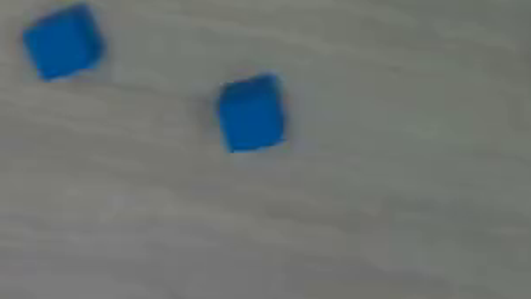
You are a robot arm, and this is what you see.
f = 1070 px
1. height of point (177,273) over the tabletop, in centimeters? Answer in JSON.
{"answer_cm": 0.0}
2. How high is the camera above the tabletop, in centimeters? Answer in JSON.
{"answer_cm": 47.5}
